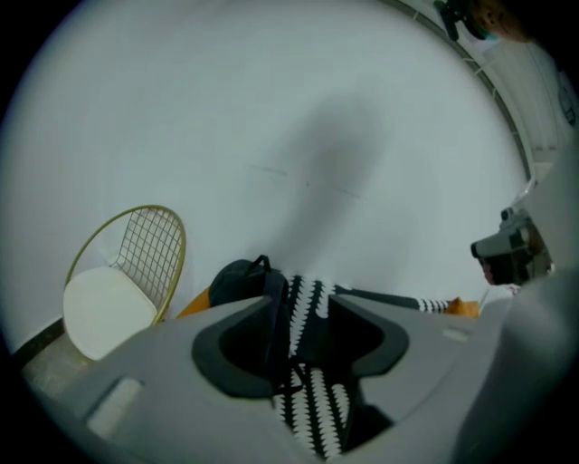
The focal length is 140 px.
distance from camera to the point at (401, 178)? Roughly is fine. 38 centimeters.
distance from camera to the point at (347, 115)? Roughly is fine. 33 centimeters.
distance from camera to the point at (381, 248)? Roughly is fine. 43 centimeters.
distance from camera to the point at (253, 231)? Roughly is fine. 41 centimeters.
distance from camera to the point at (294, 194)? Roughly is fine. 39 centimeters.
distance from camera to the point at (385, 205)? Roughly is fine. 40 centimeters.
